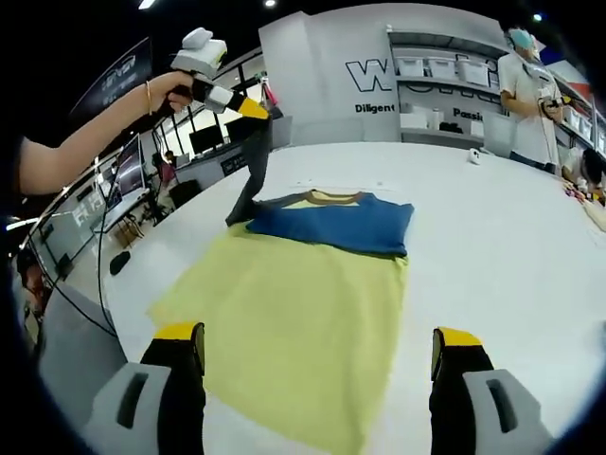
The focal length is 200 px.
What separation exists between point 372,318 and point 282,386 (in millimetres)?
116

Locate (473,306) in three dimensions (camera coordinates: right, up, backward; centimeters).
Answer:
(18.6, -8.0, -16.7)

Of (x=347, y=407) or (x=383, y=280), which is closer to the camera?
(x=347, y=407)

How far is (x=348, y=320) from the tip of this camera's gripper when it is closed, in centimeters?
8.2

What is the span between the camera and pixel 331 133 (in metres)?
1.088

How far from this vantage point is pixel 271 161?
0.900 metres

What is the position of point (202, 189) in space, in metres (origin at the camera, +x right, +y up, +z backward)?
(-1.482, 0.639, -2.282)

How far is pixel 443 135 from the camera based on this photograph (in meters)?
1.430

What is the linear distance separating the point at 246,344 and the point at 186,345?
0.144m

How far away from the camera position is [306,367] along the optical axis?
163 mm

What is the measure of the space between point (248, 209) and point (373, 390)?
0.398 meters

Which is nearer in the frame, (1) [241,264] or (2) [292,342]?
(2) [292,342]

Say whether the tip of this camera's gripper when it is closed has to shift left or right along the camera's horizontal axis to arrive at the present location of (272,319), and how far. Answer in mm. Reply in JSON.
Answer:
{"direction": "left", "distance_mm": 60}

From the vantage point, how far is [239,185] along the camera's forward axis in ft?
2.247

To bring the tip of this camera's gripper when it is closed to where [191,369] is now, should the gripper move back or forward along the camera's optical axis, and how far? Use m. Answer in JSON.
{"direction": "back", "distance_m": 0.069}

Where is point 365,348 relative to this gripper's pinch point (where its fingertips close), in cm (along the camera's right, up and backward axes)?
(3.9, -5.2, -4.0)

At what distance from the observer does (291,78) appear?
6.570 feet

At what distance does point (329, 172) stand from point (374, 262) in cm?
40.6

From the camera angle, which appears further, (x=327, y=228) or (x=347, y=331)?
(x=327, y=228)

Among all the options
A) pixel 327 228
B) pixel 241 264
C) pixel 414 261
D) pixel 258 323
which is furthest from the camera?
pixel 327 228

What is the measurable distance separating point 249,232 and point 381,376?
0.333m

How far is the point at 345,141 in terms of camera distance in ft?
3.564

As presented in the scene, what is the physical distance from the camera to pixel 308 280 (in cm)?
25.7

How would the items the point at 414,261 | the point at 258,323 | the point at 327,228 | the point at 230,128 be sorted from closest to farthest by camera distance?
the point at 258,323 < the point at 414,261 < the point at 327,228 < the point at 230,128

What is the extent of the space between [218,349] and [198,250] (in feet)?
0.810

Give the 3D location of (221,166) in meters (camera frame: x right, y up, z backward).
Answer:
(-1.074, 0.818, -2.013)

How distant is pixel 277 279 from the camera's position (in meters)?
0.267
